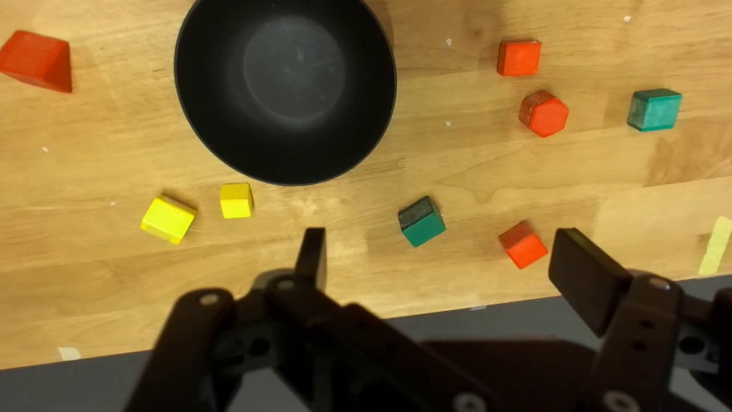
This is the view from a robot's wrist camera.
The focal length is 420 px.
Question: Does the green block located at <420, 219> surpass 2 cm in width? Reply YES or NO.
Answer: YES

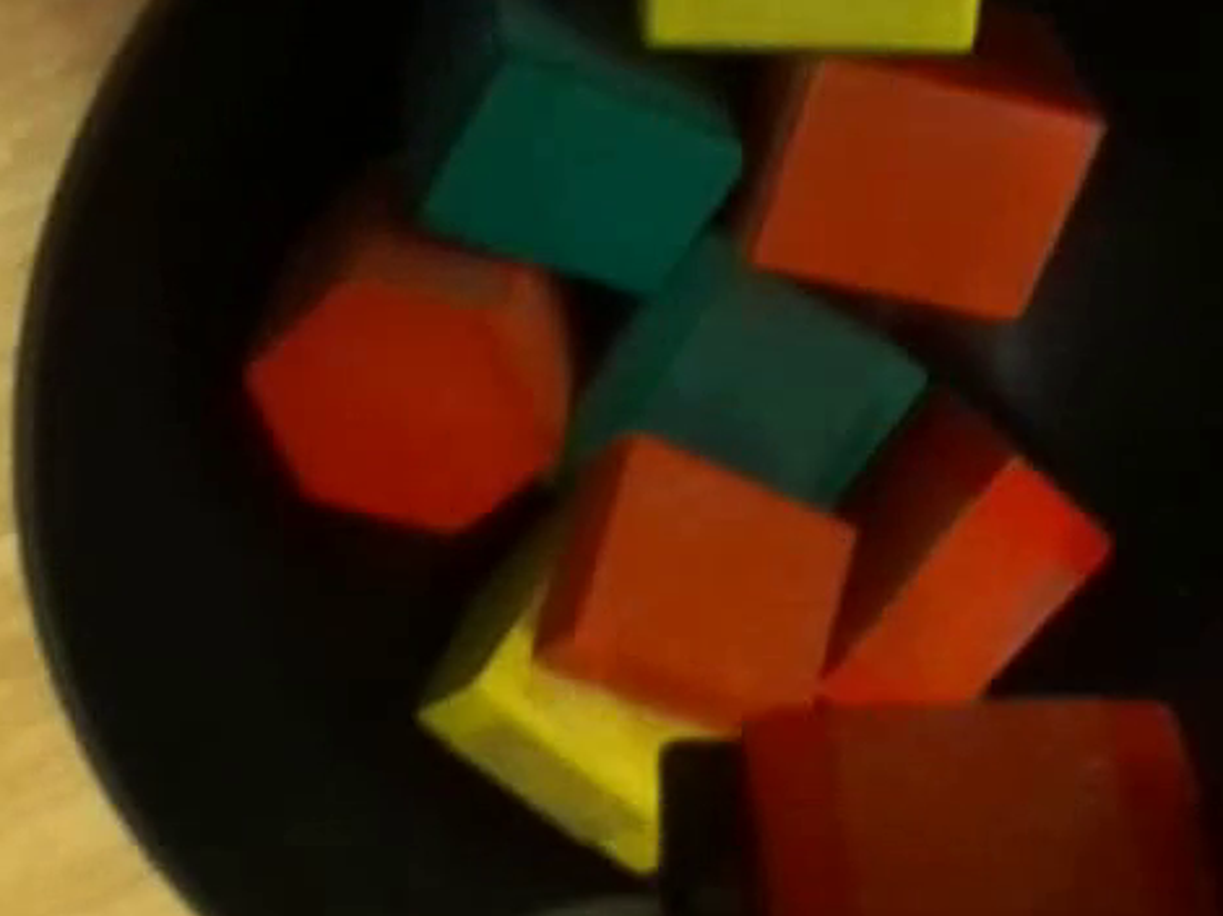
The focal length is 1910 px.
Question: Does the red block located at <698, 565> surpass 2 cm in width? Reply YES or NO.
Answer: YES

